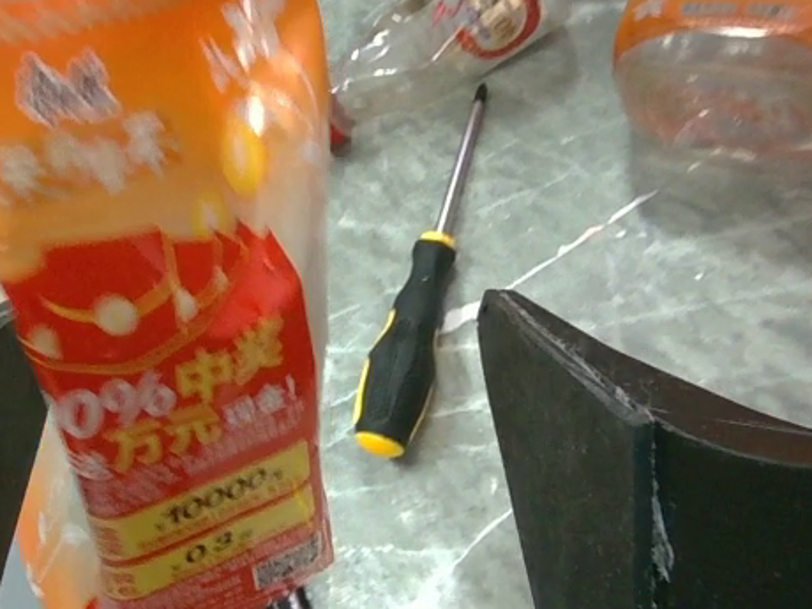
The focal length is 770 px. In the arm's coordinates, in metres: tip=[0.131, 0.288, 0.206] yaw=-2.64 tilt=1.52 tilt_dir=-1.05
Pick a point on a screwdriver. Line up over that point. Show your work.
Screwdriver: pixel (394, 394)
Going straight down, the gripper lands at: (512, 538)
Offset right in the picture ≈ -0.032 m
Offset up in the picture ≈ 0.052 m
Picture right, in the arm's axes = (cos(yaw), sin(yaw)) = (cos(-2.64), sin(-2.64)) = (-0.877, -0.481)
Picture up, in the arm's axes = (-sin(yaw), cos(yaw)) = (0.481, -0.877)
Move = offset right × picture right + offset up × picture up = -0.032 × (-0.877, -0.481) + 0.052 × (0.481, -0.877) = (0.053, -0.030) m
New position = tip + move = (0.131, 0.288) + (0.053, -0.030) = (0.184, 0.258) m
Length of the move = √(0.053² + (-0.030)²) = 0.061 m
Lined up before moving (within 0.02 m)? 0.061 ≥ 0.02, so no
